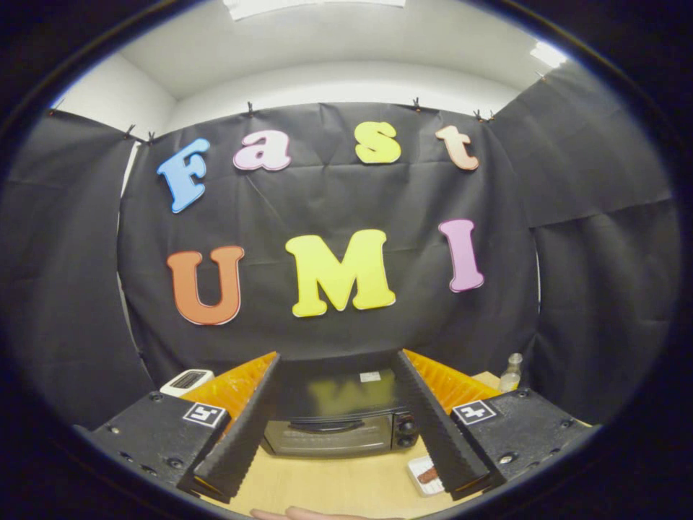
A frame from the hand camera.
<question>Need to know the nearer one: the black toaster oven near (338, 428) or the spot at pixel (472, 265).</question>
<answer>black toaster oven near (338, 428)</answer>
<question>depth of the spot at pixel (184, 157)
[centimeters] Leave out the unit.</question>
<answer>74.4</answer>
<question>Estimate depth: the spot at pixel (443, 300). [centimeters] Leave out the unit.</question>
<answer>78.3</answer>
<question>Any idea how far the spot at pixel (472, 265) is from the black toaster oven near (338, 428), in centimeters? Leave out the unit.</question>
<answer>76.7</answer>
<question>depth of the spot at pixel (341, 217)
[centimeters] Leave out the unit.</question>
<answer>81.2</answer>
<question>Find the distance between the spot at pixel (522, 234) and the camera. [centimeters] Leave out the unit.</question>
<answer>81.6</answer>
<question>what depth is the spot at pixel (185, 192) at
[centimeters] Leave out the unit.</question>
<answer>73.2</answer>
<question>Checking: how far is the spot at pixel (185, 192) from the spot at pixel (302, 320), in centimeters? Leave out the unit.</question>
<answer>74.1</answer>
